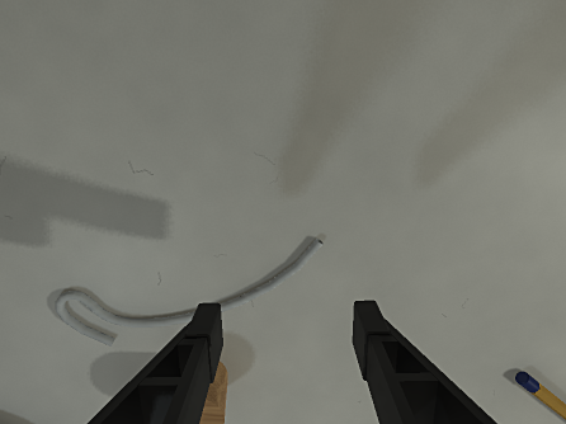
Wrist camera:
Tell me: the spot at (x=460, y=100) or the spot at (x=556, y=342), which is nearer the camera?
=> the spot at (x=460, y=100)
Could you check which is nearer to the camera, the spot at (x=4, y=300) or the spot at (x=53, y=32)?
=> the spot at (x=53, y=32)
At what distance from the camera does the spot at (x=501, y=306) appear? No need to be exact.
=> 23 centimeters
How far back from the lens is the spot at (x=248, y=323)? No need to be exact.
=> 22 centimeters
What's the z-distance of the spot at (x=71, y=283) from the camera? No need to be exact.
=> 20 centimeters
